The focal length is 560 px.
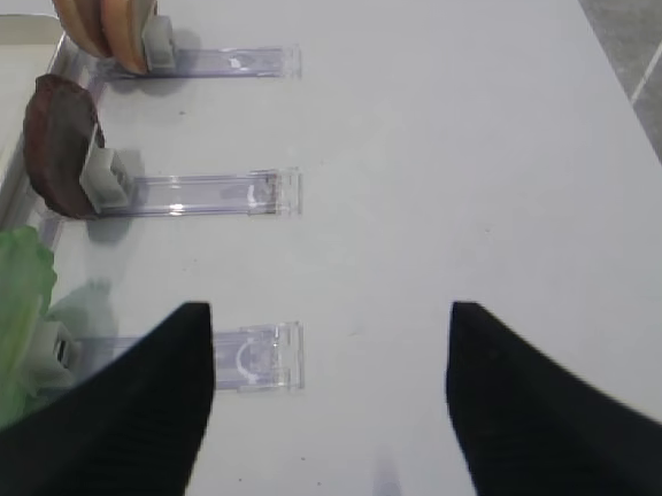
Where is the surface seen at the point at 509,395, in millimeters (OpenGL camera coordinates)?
(28, -23, -88)

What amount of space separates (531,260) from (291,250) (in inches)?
6.29

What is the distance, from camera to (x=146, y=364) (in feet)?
0.30

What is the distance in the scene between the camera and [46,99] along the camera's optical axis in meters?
0.32

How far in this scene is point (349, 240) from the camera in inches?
15.03

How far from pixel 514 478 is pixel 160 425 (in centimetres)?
5.5

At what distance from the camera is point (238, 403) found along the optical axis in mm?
321

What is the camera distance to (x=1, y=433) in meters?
0.07

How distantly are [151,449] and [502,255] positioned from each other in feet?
1.06

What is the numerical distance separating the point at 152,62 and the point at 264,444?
32.4cm

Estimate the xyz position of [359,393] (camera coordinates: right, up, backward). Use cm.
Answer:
(1.6, -8.2, -32.4)

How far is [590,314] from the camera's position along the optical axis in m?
0.35

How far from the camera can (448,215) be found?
15.51 inches

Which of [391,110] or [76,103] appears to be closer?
[76,103]

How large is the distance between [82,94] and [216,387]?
20.9 centimetres

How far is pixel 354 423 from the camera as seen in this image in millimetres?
315

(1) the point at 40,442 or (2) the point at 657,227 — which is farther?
(2) the point at 657,227

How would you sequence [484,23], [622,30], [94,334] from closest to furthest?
[94,334] < [484,23] < [622,30]

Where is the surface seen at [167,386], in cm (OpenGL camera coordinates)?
(-2.6, -2.2, -9.2)

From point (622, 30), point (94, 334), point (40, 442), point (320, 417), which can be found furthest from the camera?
point (622, 30)

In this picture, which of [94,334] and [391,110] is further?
[391,110]

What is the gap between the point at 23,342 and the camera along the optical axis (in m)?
0.29

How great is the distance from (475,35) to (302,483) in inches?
16.14
